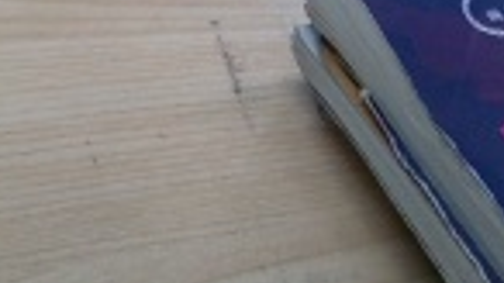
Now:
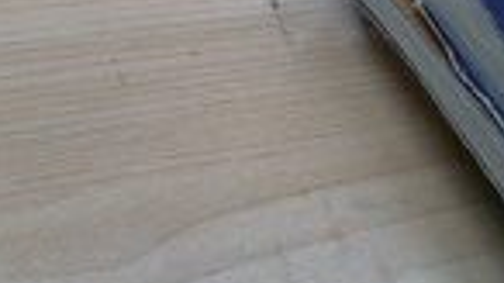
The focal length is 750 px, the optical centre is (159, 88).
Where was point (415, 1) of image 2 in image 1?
[362, 92]
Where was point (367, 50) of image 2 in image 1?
[322, 133]
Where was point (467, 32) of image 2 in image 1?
[407, 122]
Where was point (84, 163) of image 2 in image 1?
[58, 240]
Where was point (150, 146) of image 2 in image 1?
[120, 224]
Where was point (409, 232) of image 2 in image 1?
out of view
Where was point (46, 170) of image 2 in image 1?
[22, 247]
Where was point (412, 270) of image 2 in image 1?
out of view
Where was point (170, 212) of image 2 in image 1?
out of view
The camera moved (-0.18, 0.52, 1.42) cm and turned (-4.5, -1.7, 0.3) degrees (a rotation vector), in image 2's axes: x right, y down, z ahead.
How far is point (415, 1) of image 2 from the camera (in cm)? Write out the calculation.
Match in image 1: (362, 92)
Lens distortion: small
Corrected for the turn = (362, 92) rotated by (4.5, 1.7, -0.3) degrees = (387, 32)
Shift in y = 32 − 1 = 31 px
Pixels from centre = 32 − 88 = -56 px
Depth = (focal length × move down − pixels from centre × move ahead) ÷ shift = (750 × 0.52 − (-56) × 1.42) ÷ 31 = (390 − (-79.52)) ÷ 31 = 469.52 ÷ 31 = 15.1 cm
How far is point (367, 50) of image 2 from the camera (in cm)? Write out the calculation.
Match in image 1: (322, 133)
Lens distortion: small
Corrected for the turn = (322, 133) rotated by (4.5, 1.7, -0.3) degrees = (345, 73)
Shift in y = 73 − 50 = 23 px
Pixels from centre = 73 − 88 = -15 px
Depth = (focal length × move down − pixels from centre × move ahead) ÷ shift = (750 × 0.52 − (-15) × 1.42) ÷ 23 = (390 − (-21.3)) ÷ 23 = 411.3 ÷ 23 = 17.9 cm
